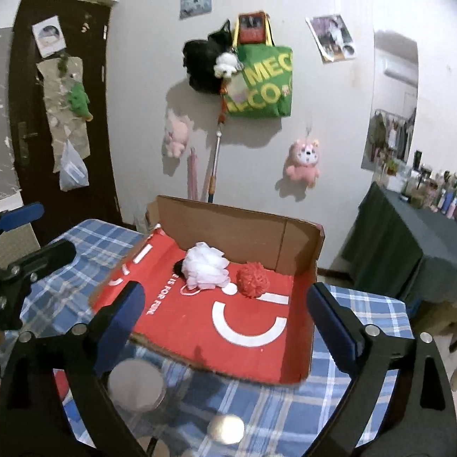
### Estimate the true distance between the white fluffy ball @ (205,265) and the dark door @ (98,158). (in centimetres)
About 147.9 cm, straight-line.

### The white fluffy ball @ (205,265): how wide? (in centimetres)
Just about 9.2 cm.

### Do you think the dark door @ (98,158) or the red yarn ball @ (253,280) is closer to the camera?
The red yarn ball, it seems.

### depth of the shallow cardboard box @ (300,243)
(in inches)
Its depth is about 16.1 in.

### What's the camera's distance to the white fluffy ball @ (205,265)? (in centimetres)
That's 39.6 cm.

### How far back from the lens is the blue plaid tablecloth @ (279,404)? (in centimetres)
Roughly 22.2 cm from the viewpoint.

